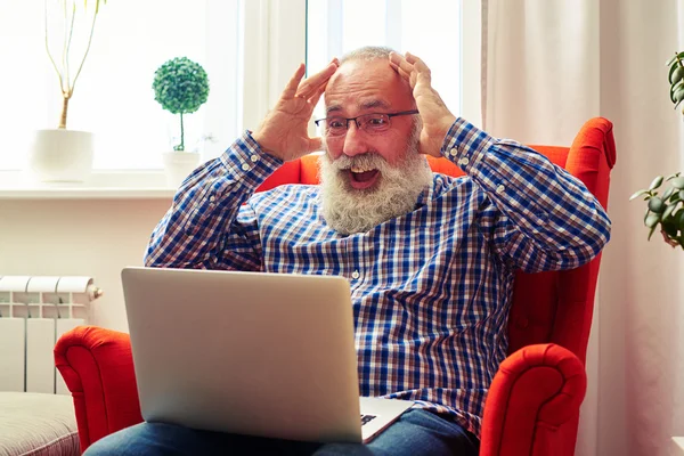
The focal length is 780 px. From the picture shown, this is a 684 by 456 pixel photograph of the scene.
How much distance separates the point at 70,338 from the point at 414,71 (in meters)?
0.87

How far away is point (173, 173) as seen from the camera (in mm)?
2387

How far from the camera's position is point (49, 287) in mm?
2277

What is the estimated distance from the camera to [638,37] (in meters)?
2.01

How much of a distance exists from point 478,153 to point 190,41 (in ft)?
4.57

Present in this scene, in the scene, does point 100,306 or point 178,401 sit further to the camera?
point 100,306

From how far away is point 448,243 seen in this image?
1.55 metres

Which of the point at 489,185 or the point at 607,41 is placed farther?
the point at 607,41

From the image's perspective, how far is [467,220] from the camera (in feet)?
5.14

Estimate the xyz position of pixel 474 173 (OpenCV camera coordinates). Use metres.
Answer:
(0.26, -0.11, 1.51)

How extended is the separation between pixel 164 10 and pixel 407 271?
1.49 meters

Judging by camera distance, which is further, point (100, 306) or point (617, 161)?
point (100, 306)

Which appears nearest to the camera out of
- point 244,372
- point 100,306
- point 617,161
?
point 244,372

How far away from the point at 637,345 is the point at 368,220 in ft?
2.77

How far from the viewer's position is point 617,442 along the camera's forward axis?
2.06m

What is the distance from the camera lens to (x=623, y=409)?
206cm

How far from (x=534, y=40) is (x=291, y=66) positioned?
2.42 ft

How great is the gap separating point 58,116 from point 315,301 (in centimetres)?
185

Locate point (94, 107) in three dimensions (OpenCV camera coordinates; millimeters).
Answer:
(-833, -404, 2604)

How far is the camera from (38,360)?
2289 mm

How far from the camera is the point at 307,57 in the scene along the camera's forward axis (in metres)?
2.33

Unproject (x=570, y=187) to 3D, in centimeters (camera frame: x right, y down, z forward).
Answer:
(43, -8, 147)

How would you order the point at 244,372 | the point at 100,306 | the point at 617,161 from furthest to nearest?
the point at 100,306 > the point at 617,161 > the point at 244,372
